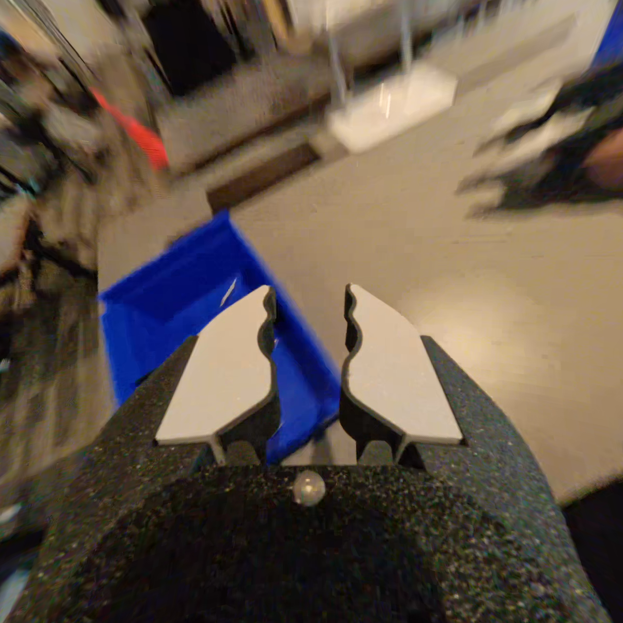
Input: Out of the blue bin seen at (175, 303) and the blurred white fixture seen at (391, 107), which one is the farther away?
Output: The blurred white fixture.
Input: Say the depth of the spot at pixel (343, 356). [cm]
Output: 34.0 cm.
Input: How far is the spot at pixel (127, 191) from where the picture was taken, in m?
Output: 2.896 m.
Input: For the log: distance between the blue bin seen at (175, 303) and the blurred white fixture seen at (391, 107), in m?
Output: 0.558 m.
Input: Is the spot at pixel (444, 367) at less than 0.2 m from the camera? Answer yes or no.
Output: Yes.
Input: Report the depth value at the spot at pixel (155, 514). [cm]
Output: 4.6 cm.
